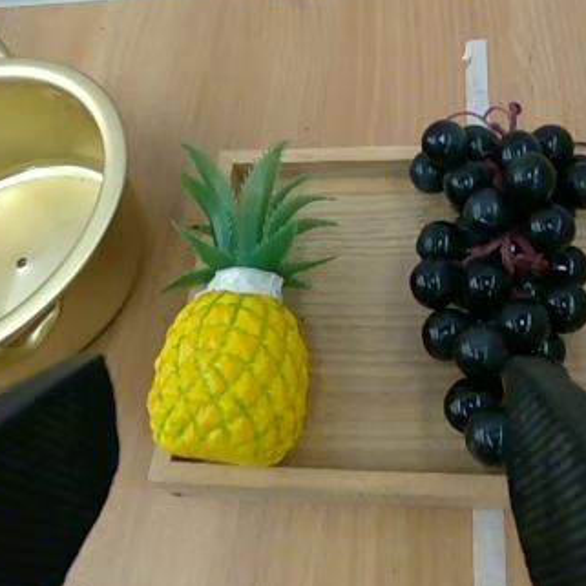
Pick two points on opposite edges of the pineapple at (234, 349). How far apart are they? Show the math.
True size ≈ 12.3 cm
Edges: (218, 460), (263, 158)
Size in the image = √((263 - 218)² + (460 - 158)²) = 305 px
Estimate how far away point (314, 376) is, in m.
0.308
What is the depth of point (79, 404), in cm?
10.2
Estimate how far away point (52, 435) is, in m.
0.095
